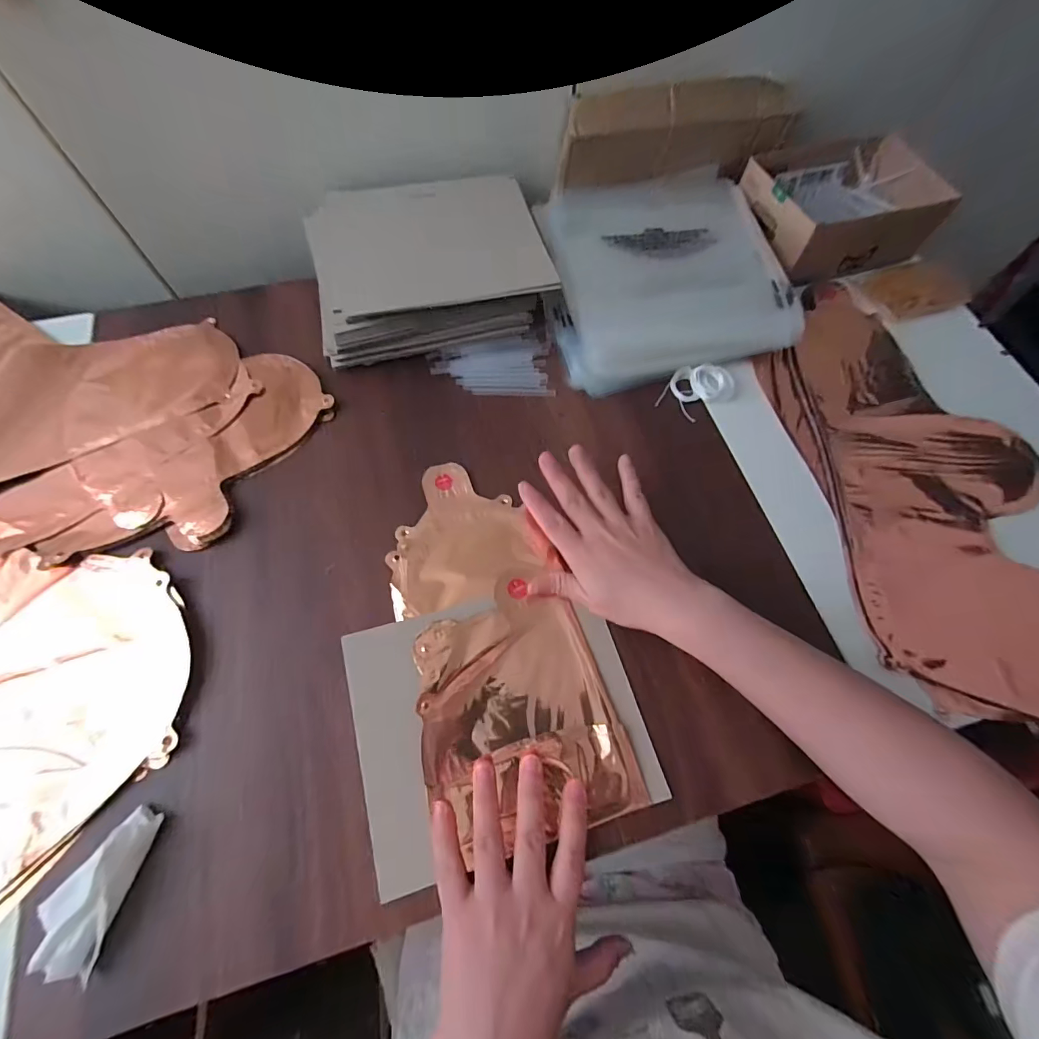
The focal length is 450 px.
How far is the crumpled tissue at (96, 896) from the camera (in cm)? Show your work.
Opposite edges: (138, 807), (54, 982)
True size ≈ 11.3 cm
Apparent size = √((138 − 54)² + (982 − 807)²) = 194 px
Distance from the camera = focal length × true size ÷ apparent size = 450 × 11.3 ÷ 194 = 26.2 cm
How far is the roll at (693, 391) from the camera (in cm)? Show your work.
Opposite edges: (655, 405), (721, 366)
True size ≈ 7.2 cm
Apparent size = √((721 − 655)² + (405 − 366)²) = 77 px
Distance from the camera = focal length × true size ÷ apparent size = 450 × 7.2 ÷ 77 = 42.1 cm
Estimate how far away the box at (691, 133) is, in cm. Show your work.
Opposite edges: (564, 136), (795, 123)
True size ≈ 23.6 cm
Apparent size = √((795 − 564)² + (136 − 123)²) = 231 px
Distance from the camera = focal length × true size ÷ apparent size = 450 × 23.6 ÷ 231 = 46.0 cm
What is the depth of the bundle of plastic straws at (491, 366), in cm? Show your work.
Opposite edges: (430, 366), (546, 366)
True size ≈ 11.3 cm
Apparent size = 546 − 430 = 116 px
Distance from the camera = focal length × true size ÷ apparent size = 450 × 11.3 ÷ 116 = 43.8 cm
